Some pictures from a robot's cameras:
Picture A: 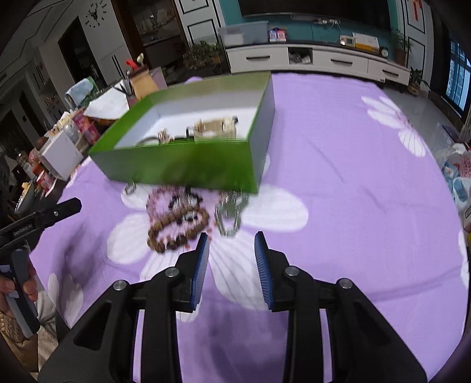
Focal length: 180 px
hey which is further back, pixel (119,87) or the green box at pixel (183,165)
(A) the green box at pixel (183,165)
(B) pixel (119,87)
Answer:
B
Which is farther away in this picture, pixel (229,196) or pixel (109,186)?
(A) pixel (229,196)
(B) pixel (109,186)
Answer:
B
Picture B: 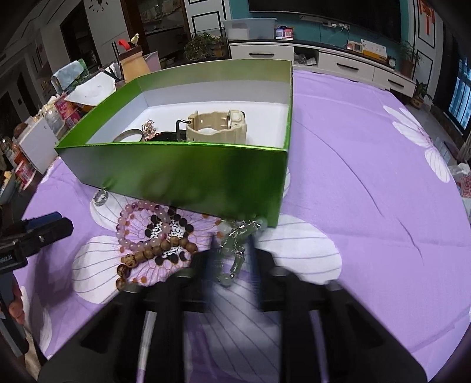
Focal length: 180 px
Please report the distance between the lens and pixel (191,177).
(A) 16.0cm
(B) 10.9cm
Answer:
B
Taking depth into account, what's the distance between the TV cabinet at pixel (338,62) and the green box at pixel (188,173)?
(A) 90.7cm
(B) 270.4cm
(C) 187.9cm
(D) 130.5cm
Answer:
C
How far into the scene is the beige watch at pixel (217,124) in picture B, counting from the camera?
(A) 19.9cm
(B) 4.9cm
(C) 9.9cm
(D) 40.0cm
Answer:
A
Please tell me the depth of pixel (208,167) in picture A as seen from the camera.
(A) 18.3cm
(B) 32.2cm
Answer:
A
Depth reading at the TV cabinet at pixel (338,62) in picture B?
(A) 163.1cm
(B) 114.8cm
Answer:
B
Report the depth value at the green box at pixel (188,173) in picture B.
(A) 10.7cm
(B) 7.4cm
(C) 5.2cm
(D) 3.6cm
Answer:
A
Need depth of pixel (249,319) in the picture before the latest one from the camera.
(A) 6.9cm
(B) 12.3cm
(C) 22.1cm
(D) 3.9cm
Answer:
B
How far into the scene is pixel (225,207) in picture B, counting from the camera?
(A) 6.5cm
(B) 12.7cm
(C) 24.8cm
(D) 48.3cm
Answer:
B
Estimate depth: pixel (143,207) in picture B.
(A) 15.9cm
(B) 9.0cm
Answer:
A
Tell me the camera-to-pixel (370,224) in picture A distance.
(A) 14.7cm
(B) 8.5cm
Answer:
A
